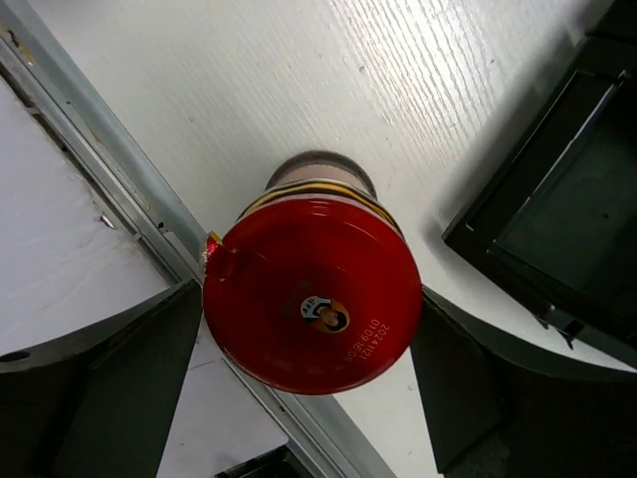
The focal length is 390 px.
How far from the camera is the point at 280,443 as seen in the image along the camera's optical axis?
30.3cm

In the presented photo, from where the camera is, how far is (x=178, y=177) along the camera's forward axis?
238 mm

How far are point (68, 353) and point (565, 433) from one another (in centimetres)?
9.0

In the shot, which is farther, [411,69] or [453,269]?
[453,269]

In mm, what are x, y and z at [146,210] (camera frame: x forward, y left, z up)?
(246, 109, 22)

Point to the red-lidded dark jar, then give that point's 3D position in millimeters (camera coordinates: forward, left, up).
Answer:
(314,300), at (111, 1, -16)

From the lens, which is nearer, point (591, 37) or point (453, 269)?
point (591, 37)

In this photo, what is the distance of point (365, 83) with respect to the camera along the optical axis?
218 mm

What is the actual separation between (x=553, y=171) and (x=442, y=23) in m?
0.098

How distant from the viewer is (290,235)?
0.107m

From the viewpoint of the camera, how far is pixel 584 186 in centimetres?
23.2

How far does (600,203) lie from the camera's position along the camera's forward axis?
0.235m

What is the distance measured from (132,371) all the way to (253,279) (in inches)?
1.50

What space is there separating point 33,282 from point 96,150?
104 mm

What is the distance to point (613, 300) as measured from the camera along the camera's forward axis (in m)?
0.257

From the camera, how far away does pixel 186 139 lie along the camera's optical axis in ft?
0.755

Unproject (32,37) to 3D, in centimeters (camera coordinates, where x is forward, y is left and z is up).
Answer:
(21.4, 15.9, 11.5)

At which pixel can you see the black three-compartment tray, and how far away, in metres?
[557,220], 0.240 metres

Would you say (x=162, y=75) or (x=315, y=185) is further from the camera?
(x=162, y=75)
